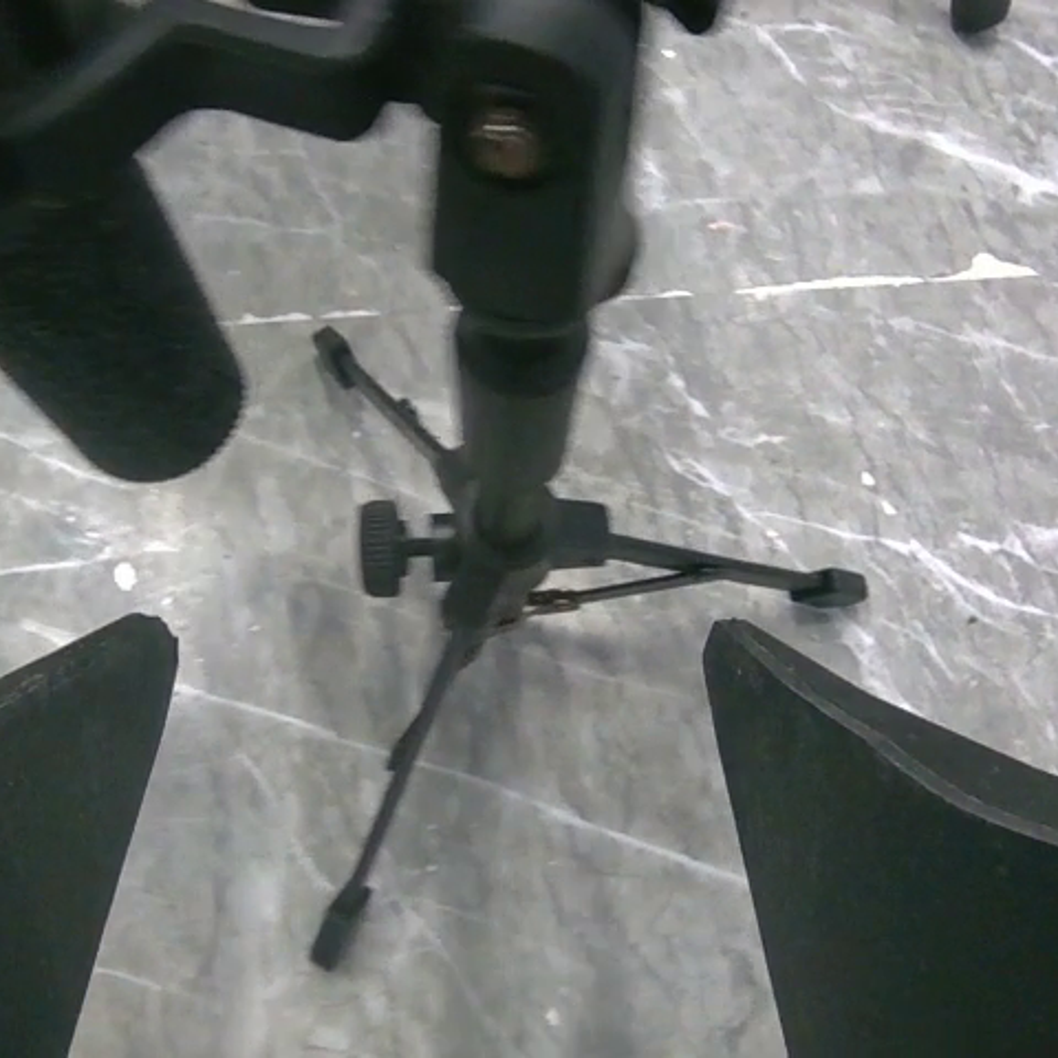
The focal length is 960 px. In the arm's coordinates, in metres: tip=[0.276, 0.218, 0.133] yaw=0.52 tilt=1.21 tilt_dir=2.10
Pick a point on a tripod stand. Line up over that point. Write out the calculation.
Tripod stand: pixel (536, 230)
Spot straight below the gripper: (452, 744)
Gap right in the picture ≈ 0.013 m
Gap up in the picture ≈ 0.023 m
Picture right, in the arm's axes = (cos(yaw), sin(yaw)) = (cos(0.52), sin(0.52)) = (0.868, 0.497)
Picture up, in the arm's axes = (-sin(yaw), cos(yaw)) = (-0.497, 0.868)
Move = gap right × picture right + gap up × picture up = 0.013 × (0.868, 0.497) + 0.023 × (-0.497, 0.868) = (0.000, 0.026) m
Goal = tip + move = (0.276, 0.218) + (0.000, 0.026) = (0.276, 0.244) m
Distance to move = √(0.000² + 0.026²) = 0.026 m
Lined up before the move (within 0.02 m)? 0.026 ≥ 0.02, so no
